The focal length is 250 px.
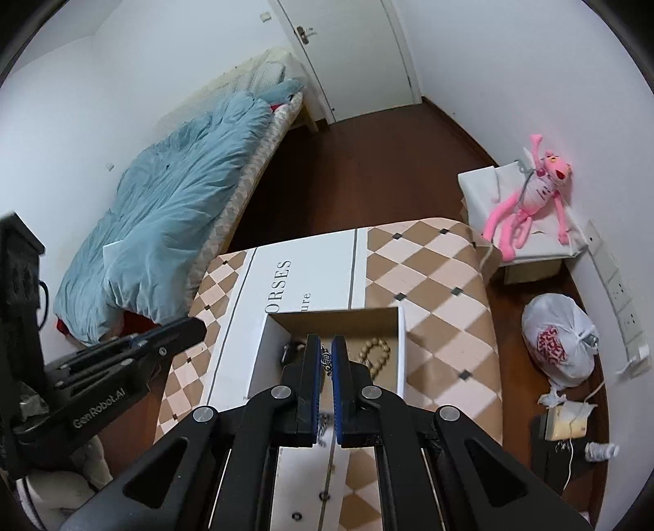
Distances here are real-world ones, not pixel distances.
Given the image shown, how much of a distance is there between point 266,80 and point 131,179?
135.8 cm

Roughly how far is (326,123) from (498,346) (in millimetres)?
2308

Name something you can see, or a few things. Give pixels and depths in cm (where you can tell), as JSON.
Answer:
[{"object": "beaded bracelet", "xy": [373, 353]}, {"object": "thin silver necklace", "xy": [325, 359]}, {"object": "white bag", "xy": [558, 340]}, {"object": "pink plush toy", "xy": [527, 204], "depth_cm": 56.8}, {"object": "open cardboard box", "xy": [402, 346], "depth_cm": 24.1}]

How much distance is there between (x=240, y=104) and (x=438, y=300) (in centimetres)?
159.0

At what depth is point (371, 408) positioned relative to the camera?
7.5 centimetres

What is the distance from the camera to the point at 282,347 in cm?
35.1

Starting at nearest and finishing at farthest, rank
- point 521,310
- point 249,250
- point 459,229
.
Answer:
point 459,229 → point 249,250 → point 521,310

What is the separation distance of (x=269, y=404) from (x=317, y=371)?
25 millimetres

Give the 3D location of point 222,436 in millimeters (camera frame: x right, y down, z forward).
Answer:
(-32, 50, 63)

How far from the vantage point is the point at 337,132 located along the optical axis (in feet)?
6.255

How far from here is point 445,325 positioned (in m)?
0.304

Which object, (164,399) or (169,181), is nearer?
(164,399)

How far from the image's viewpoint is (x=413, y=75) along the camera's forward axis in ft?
5.223

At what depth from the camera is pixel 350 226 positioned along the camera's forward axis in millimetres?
1157

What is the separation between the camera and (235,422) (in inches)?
2.70

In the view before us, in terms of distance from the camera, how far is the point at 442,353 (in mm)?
285

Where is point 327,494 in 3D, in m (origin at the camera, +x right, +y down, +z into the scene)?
(0.002, 0.266, 0.224)
